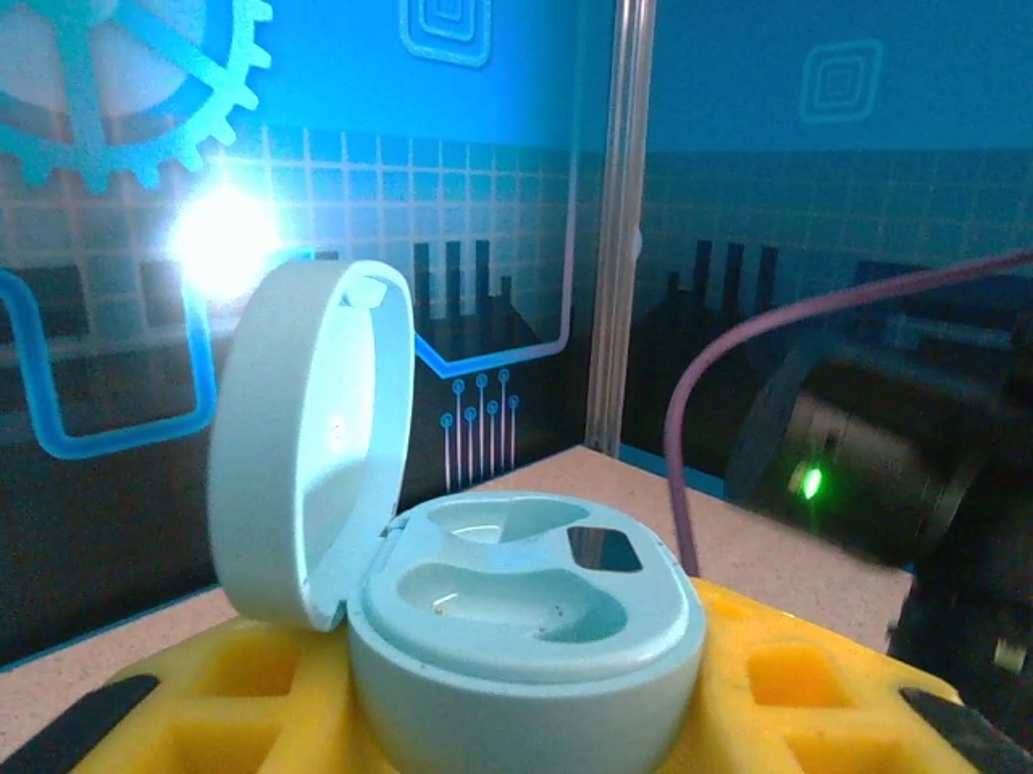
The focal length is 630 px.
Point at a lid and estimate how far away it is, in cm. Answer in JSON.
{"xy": [349, 321], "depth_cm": 8.5}
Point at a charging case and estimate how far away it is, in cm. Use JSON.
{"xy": [496, 632], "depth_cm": 5.8}
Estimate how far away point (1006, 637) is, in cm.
19.0
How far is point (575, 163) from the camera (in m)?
0.797
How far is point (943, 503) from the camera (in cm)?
19.5
